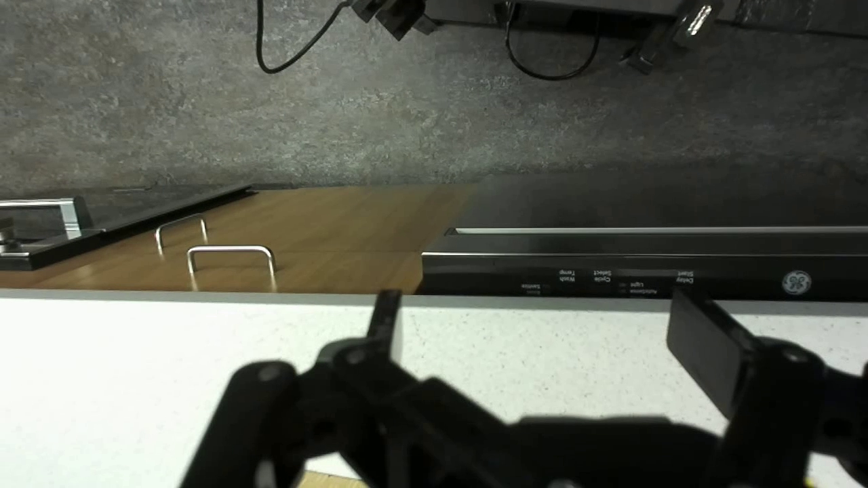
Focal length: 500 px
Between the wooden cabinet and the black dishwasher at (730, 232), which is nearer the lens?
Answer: black dishwasher
